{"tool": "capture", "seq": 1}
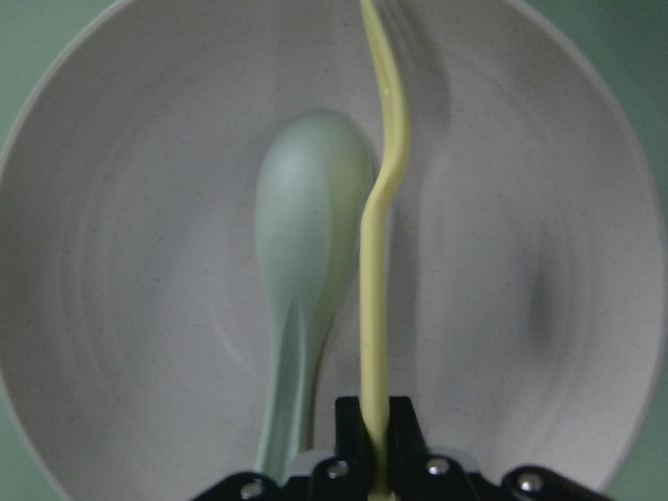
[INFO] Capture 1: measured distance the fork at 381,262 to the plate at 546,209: 5.4 centimeters
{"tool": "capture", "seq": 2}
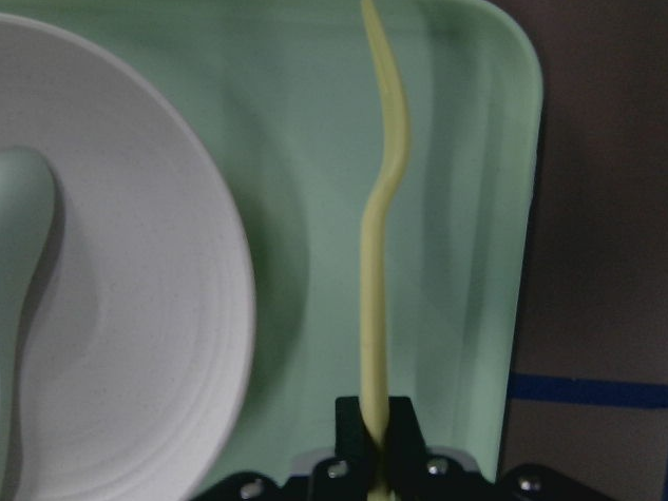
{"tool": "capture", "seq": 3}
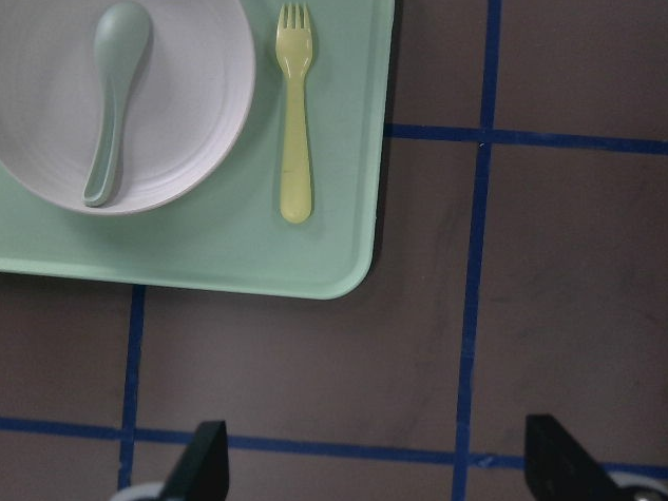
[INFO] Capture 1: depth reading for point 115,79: 14.9 centimeters
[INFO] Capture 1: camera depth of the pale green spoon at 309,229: 14.6 centimeters
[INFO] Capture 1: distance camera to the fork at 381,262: 14.5 centimeters
